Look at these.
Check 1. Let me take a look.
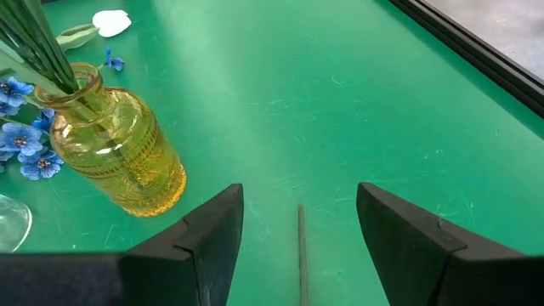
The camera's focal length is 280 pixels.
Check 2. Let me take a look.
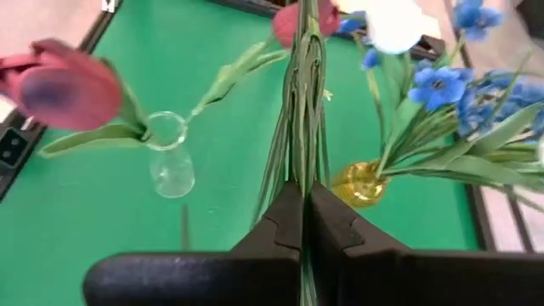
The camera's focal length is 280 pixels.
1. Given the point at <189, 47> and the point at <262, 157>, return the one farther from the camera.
the point at <189, 47>
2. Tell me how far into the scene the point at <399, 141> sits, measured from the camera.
29.3 centimetres
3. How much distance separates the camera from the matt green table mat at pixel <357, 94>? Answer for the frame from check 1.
30.7 centimetres
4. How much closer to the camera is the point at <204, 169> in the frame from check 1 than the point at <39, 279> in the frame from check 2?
5.9 centimetres
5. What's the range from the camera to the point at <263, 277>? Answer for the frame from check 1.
20.9 centimetres
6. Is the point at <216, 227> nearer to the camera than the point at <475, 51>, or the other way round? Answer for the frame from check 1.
the point at <216, 227>
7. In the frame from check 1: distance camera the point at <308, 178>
25.2 centimetres
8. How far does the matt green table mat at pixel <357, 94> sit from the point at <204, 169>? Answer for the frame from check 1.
18.6 centimetres
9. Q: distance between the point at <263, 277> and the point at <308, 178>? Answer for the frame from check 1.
9.2 centimetres
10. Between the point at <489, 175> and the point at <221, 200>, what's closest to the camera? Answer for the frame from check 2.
the point at <489, 175>
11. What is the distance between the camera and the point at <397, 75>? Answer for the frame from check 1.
32.0 centimetres
